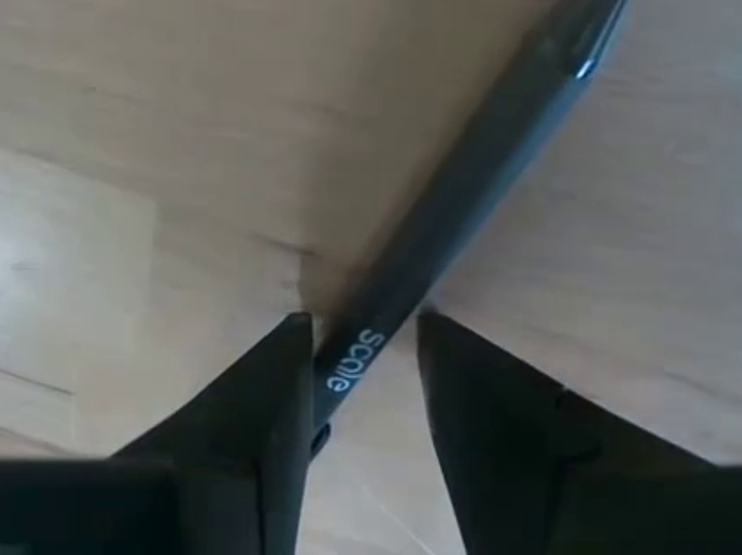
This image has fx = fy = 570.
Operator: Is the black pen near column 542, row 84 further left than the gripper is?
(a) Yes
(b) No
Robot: (b)
